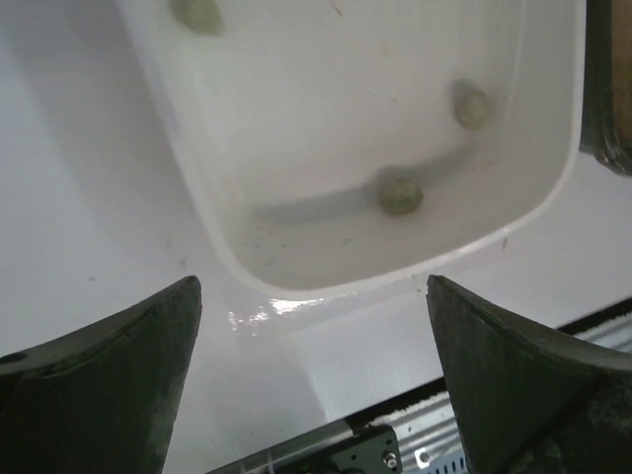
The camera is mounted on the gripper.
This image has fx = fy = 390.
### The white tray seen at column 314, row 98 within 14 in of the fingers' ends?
Yes.

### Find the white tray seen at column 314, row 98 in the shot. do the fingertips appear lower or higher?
Lower.

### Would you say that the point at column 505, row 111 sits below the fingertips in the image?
No.

